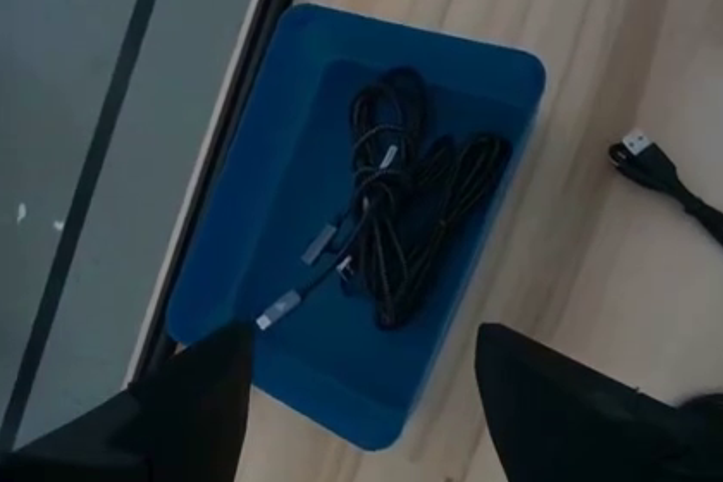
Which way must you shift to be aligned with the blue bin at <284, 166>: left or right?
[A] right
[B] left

B

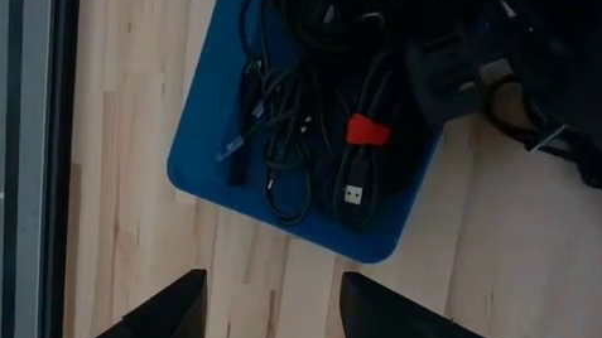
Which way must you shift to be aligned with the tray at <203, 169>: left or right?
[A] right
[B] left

B

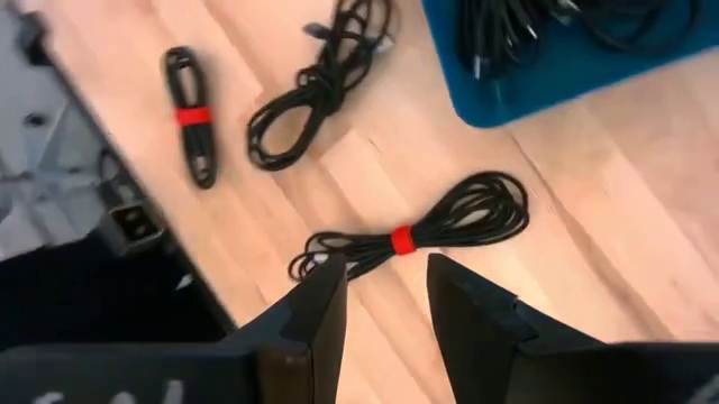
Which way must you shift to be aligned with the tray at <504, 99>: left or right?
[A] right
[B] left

A

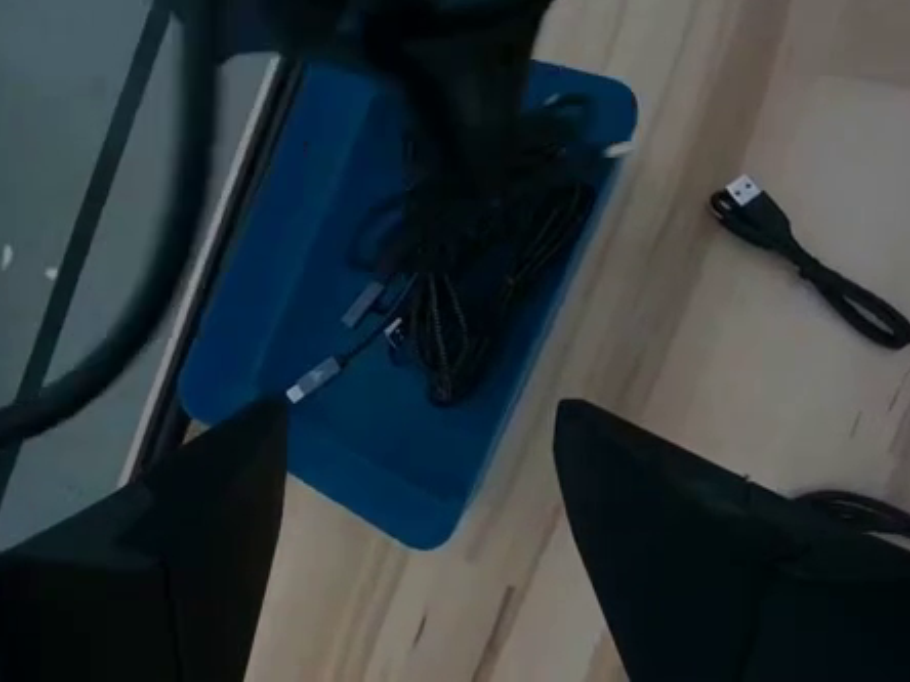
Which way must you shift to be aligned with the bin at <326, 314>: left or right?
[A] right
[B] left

B

